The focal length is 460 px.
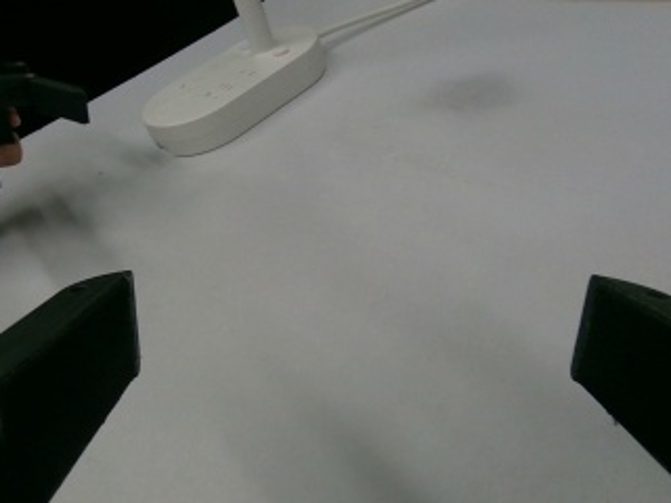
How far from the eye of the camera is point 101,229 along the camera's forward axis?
32.8 centimetres

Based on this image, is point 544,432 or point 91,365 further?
point 544,432

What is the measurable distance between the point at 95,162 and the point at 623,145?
1.346 ft

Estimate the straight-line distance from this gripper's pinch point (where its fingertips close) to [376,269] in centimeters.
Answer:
12.5

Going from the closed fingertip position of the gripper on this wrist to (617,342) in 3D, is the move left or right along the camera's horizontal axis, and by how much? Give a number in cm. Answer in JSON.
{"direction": "right", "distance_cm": 4.9}

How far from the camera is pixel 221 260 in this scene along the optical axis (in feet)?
0.886

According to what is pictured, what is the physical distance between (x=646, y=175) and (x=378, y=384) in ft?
0.564

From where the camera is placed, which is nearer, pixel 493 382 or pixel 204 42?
pixel 493 382

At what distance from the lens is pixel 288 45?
0.406m

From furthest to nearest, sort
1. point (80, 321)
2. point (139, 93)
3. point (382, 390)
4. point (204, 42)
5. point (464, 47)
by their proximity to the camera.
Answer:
point (204, 42) → point (139, 93) → point (464, 47) → point (382, 390) → point (80, 321)

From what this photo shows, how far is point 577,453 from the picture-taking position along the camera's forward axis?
6.16 inches

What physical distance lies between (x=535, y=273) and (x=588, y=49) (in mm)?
213

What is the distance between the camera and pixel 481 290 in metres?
0.212

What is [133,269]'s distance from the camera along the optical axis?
0.286 meters

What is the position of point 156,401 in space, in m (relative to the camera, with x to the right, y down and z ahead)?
(-0.085, 0.071, 0.212)

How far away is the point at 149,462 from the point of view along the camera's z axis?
19.0 cm

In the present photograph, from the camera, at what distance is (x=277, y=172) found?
0.321m

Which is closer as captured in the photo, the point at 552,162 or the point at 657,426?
the point at 657,426

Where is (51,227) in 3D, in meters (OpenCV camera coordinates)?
(-0.226, -0.019, 0.348)

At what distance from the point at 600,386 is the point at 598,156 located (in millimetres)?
204

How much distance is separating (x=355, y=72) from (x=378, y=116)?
0.086 metres

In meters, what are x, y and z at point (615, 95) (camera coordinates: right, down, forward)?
(0.170, -0.095, 0.287)

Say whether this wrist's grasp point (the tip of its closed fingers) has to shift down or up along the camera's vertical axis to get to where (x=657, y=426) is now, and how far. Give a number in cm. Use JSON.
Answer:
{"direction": "down", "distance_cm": 2.3}

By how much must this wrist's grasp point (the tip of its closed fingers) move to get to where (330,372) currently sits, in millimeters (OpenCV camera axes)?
(-4, 47, 88)

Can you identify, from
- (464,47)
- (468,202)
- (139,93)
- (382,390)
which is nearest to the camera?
(382,390)

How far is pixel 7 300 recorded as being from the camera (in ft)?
0.968

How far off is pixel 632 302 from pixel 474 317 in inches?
4.87
